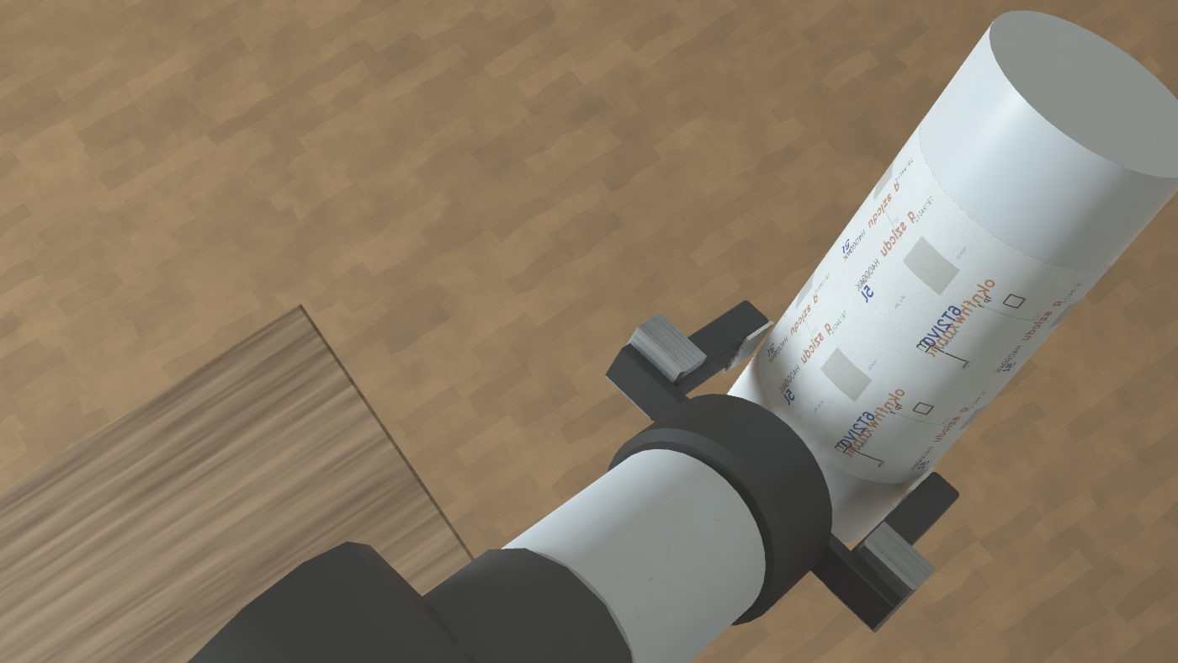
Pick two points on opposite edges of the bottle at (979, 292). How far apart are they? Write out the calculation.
Actual size: about 7.4 cm
Endpoints: (869, 195), (1039, 345)
Size in pixels = sqrt((1039 - 869)^2 + (345 - 195)^2) = 227 px
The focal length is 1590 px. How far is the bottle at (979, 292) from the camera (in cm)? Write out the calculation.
Distance from the camera = focal length * actual size / size in pixels = 1590 * 7.4 / 227 = 51.8 cm
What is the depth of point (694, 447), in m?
0.488
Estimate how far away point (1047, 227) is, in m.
0.475
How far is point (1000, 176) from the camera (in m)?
0.473
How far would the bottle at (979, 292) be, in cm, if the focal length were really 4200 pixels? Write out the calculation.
Distance from the camera = focal length * actual size / size in pixels = 4200 * 7.4 / 227 = 136.9 cm
